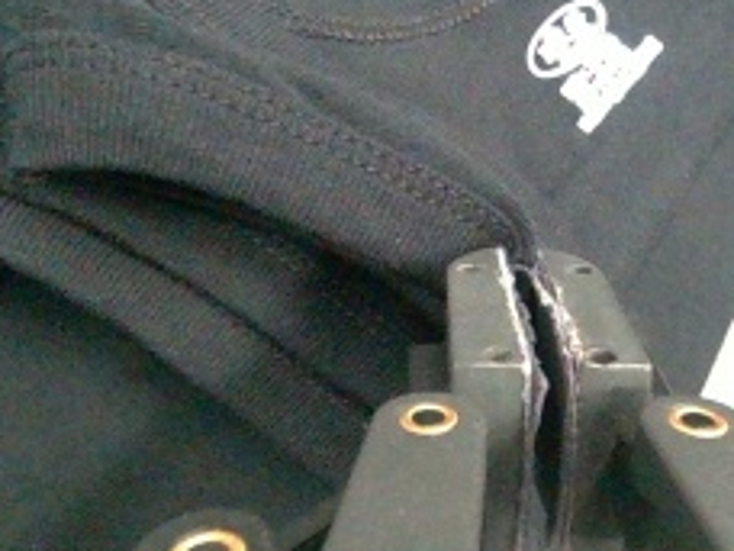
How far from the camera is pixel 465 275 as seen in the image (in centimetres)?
9.8

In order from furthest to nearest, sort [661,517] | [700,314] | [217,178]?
[700,314] > [217,178] > [661,517]

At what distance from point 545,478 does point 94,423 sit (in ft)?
0.236

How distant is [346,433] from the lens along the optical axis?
0.108 metres

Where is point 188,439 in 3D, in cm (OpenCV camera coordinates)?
(-2.4, 2.2, 10.0)

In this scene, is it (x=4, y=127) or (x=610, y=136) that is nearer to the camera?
(x=4, y=127)

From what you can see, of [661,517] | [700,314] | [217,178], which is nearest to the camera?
[661,517]

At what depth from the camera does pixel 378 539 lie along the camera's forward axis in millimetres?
56

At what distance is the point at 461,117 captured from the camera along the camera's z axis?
0.144 m

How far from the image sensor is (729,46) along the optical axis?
0.178 metres

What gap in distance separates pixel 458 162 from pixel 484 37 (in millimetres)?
64

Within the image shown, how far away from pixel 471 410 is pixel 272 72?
57mm

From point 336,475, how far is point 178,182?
0.156ft

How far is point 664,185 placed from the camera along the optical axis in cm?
16.5

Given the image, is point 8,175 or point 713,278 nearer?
point 8,175

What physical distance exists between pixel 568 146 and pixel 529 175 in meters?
0.016

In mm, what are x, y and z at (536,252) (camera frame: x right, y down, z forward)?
(27, -4, 110)

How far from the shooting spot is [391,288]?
11.3cm

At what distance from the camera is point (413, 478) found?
6.2 cm

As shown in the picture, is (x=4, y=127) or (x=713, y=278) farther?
(x=713, y=278)

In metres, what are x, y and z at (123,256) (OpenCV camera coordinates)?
(-0.032, -0.003, 0.100)

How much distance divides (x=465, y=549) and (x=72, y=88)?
3.05 inches

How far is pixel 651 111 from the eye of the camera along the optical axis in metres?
0.168
